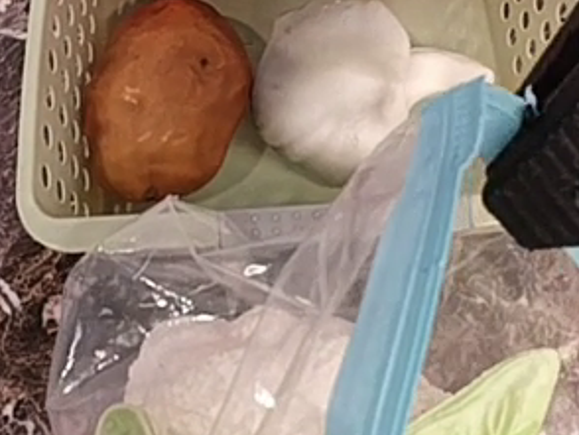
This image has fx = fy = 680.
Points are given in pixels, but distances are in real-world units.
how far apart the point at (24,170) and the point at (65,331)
Just about 5.6 centimeters.
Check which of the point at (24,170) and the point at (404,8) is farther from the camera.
The point at (404,8) is deeper.
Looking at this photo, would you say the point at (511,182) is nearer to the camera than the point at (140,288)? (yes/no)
Yes.
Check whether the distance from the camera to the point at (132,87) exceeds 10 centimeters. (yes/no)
Yes.
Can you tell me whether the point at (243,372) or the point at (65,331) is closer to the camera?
The point at (243,372) is nearer the lens.
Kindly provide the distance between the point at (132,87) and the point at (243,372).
About 12.7 centimeters apart.
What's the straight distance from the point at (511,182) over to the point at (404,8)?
~23.6 centimeters
